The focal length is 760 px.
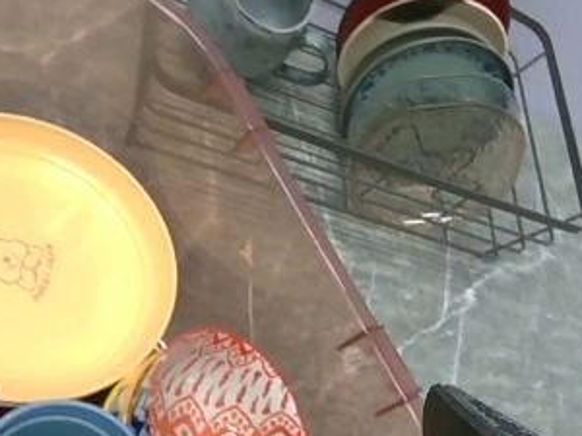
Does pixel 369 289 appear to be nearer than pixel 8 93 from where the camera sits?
No

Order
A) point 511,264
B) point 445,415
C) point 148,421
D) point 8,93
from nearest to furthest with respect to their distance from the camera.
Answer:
point 445,415, point 148,421, point 8,93, point 511,264

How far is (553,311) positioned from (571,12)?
301mm

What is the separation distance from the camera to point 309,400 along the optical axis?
1.869 feet

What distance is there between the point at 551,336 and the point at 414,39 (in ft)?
1.043

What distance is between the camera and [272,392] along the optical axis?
44.1 cm

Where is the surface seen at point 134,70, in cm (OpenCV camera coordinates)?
(-10.4, -9.7, 51.2)

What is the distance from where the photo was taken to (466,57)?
0.665m

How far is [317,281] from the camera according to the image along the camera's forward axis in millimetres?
451

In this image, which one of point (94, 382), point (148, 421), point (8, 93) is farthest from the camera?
point (8, 93)

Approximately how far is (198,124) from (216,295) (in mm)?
142

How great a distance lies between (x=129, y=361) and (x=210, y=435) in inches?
2.58

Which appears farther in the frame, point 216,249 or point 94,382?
point 216,249

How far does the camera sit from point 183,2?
66.7 cm

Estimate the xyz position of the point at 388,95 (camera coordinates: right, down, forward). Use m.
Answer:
(0.080, -0.100, 0.657)

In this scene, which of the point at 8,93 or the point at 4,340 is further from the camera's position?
the point at 8,93

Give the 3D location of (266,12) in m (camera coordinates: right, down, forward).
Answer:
(-0.021, -0.164, 0.637)

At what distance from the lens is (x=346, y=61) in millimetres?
696

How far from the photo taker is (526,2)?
799 millimetres

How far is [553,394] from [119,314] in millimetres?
441

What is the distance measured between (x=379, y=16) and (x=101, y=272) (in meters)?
0.348

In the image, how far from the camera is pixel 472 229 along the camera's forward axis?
2.533 ft

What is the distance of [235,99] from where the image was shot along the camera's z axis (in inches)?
18.01
